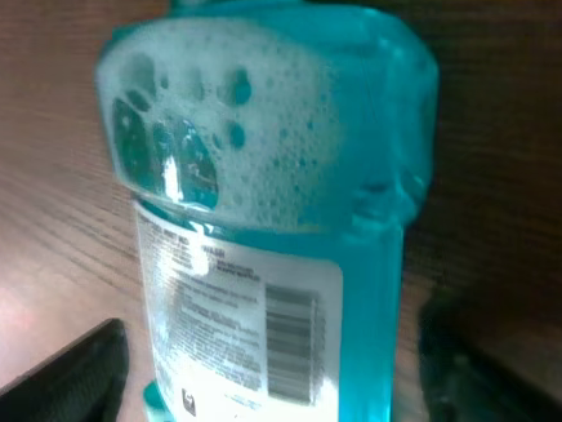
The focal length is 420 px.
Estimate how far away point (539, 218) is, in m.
0.08
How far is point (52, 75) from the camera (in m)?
0.17
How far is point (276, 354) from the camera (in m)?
0.08
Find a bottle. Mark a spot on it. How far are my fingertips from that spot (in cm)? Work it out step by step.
Where the fingertips would meet: pixel (272, 341), depth: about 9.5 cm
Bottle: pixel (267, 88), depth: about 6.4 cm
Ahead = object depth - fingertip depth = 6.4 - 9.5 = -3.1 cm
Right of the fingertips: about -0.1 cm
Down from the fingertips: about -5.0 cm
Distance = sqrt(ahead^2 + right^2 + down^2) = sqrt((-3.1)^2 + (-0.1)^2 + (-5.0)^2) = 5.9 cm
